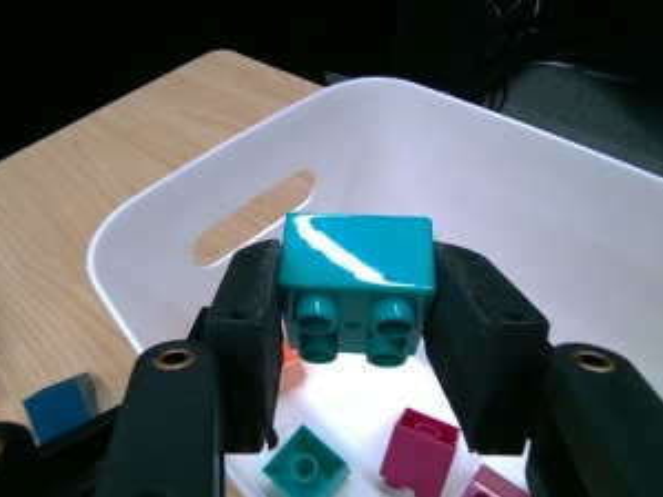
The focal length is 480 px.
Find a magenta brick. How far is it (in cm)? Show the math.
Pixel: (422, 442)
Endpoints: (408, 487), (432, 418)
Size in the image = sqrt((432 - 408)**2 + (487 - 418)**2) = 73 px
Physical size ~ 3.6 cm
Distance = focal length * physical size / size in the image = 480 * 3.6 / 73 = 23.7 cm
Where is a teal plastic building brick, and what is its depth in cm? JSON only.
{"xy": [358, 258], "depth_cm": 9.8}
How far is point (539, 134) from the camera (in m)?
0.207
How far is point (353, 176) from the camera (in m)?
0.291
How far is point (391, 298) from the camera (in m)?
0.096
